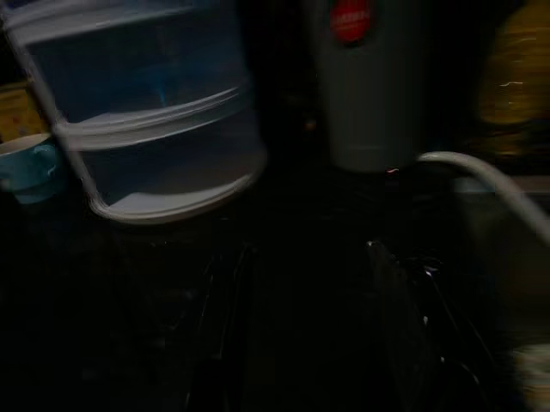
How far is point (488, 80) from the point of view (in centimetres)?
36.9

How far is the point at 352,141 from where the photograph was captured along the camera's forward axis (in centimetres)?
38.0

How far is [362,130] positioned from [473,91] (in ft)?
0.443

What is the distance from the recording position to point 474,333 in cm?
6.7

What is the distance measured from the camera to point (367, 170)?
15.36 inches

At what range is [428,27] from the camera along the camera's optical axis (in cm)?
33.5

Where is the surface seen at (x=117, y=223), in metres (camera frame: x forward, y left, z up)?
(0.399, 0.184, -0.024)

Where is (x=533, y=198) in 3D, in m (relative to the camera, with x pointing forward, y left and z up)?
(0.352, -0.260, 0.004)

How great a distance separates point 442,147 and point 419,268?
38.3 centimetres

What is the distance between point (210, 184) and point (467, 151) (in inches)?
11.89

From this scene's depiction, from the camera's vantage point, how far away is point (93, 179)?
38.4 centimetres

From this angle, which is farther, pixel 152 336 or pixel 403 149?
pixel 403 149

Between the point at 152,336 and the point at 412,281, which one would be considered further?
the point at 152,336

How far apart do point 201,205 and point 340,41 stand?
0.216 m

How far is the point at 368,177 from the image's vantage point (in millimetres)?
390

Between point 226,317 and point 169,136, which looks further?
point 169,136

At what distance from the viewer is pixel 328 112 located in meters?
0.387

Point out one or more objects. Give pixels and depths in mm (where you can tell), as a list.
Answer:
- grey thermos [369, 87]: 342 mm
- teal cup [30, 167]: 471 mm
- stacked translucent container [146, 111]
